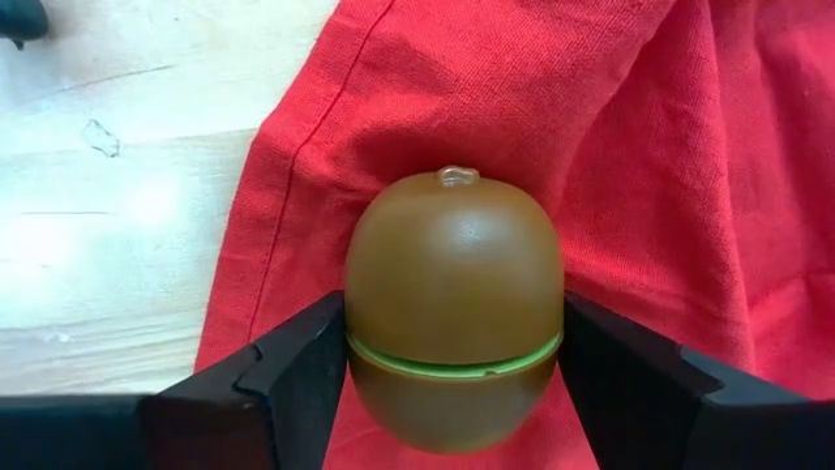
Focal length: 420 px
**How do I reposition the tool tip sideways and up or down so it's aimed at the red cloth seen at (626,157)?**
4.3 centimeters right; 3.8 centimeters up.

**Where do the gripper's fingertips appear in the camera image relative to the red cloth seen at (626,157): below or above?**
Below.

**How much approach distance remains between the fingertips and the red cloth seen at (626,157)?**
1.3 centimeters.

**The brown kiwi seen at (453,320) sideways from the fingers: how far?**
0.4 centimeters left.

